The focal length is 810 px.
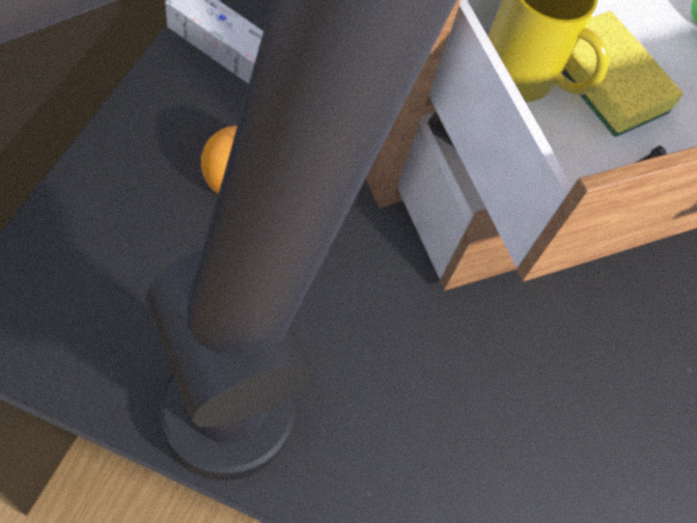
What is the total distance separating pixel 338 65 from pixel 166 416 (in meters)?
0.46

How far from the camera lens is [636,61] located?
744 millimetres

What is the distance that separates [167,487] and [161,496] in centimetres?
2.0

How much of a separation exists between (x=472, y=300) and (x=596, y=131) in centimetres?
21.1

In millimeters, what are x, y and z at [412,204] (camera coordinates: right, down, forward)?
(66, -59, 838)

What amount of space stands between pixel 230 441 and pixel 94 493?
0.99 metres

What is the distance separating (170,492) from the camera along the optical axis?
1578 millimetres

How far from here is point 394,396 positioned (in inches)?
30.28

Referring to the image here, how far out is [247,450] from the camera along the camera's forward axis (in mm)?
692

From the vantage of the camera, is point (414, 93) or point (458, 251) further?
point (458, 251)

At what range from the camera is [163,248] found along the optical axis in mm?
810

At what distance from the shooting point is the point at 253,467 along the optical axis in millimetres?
690

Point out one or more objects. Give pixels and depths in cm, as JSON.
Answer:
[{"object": "sponge", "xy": [625, 80], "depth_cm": 73.1}, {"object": "mug", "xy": [546, 44], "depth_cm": 67.4}]

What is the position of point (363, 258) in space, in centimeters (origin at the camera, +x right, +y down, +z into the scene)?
(1.6, -0.3, 83.5)

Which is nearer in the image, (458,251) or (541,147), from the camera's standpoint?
(541,147)

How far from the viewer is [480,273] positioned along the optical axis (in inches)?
31.80

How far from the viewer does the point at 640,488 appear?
0.76m

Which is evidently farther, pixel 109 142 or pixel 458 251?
pixel 109 142
